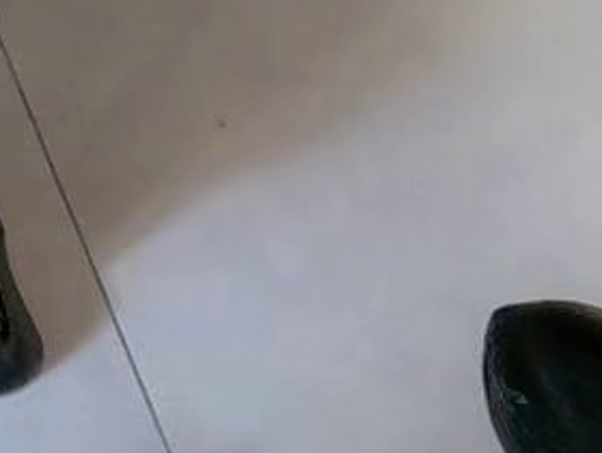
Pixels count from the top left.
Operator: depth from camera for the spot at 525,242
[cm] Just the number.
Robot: 65
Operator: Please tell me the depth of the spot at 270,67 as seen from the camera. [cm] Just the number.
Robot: 60
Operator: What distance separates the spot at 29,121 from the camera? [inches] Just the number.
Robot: 23
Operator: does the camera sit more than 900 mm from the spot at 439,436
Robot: No
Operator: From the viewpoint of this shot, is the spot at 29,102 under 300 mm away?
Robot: No
